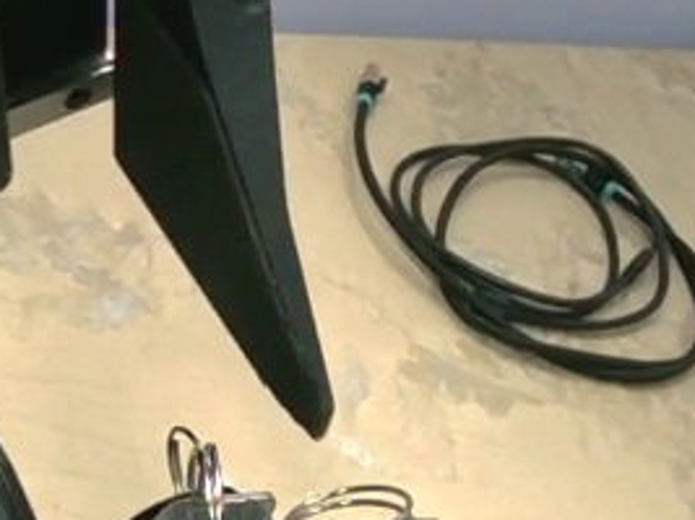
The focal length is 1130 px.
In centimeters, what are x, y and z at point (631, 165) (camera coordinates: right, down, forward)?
(17.8, -6.0, 74.3)

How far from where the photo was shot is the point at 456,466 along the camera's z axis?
531 millimetres

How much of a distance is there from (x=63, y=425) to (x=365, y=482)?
138mm

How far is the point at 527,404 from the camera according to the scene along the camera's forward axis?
572 millimetres

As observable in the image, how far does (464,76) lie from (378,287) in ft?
0.712

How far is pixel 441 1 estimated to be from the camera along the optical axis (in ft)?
2.624

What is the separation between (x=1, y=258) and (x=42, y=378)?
7.7 cm

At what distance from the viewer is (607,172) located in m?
0.704

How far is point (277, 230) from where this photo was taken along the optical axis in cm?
19.0

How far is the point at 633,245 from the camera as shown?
0.681 m

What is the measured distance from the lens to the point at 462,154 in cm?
69.3

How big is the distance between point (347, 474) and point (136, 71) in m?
0.337

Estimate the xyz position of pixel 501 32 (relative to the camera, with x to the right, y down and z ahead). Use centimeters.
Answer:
(10.9, -16.4, 83.9)

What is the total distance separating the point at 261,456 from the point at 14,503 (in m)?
0.338

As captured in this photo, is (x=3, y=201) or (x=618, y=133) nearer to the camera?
(x=3, y=201)

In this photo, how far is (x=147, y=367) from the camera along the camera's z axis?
521 millimetres

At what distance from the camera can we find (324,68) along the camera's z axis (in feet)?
2.377

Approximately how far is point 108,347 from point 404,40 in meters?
0.347

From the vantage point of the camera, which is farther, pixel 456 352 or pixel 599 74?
pixel 599 74

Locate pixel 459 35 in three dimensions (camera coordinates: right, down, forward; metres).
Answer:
(0.078, -0.161, 0.827)
